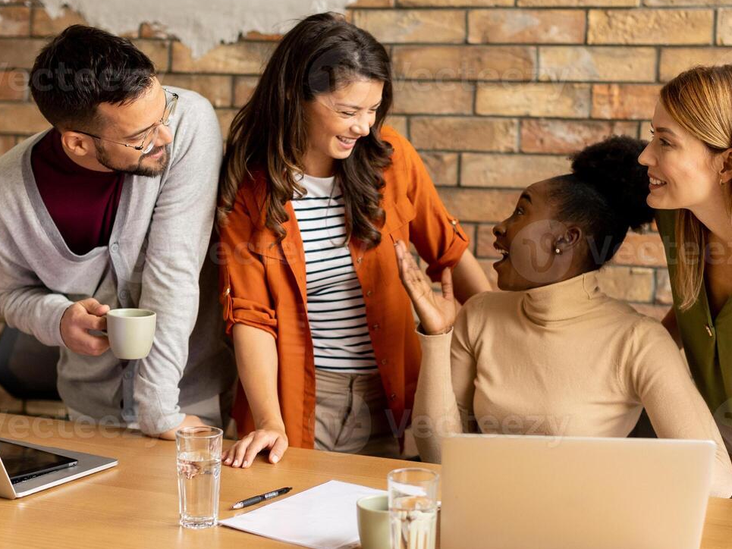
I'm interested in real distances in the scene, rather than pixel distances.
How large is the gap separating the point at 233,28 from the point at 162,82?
0.88 feet

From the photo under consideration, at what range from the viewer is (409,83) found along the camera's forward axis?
257cm

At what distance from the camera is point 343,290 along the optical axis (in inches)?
78.8

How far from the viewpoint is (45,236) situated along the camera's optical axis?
1.84 meters

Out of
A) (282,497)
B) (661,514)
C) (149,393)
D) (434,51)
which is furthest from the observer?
(434,51)

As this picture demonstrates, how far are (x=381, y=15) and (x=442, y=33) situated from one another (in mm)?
169

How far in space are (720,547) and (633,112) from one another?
53.9 inches

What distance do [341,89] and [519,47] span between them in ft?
2.69

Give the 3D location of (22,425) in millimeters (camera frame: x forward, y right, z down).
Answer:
(1815, -616, 271)

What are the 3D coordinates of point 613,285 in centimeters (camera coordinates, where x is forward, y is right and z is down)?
(246, 61, 3)

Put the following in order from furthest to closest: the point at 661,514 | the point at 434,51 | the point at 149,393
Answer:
1. the point at 434,51
2. the point at 149,393
3. the point at 661,514

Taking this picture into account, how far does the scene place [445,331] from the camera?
5.93ft

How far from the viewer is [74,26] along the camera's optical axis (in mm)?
1772

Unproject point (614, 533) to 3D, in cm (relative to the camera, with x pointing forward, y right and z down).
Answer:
(120, 30, 31)

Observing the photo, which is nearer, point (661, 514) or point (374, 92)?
point (661, 514)

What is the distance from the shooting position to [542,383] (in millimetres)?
1772

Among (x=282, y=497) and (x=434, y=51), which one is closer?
(x=282, y=497)

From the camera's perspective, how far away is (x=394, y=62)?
257 cm

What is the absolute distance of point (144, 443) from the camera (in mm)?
1741

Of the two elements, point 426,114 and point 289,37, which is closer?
point 289,37

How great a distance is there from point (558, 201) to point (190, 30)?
1.35 metres

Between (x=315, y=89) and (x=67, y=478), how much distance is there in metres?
0.80

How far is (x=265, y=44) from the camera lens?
105 inches
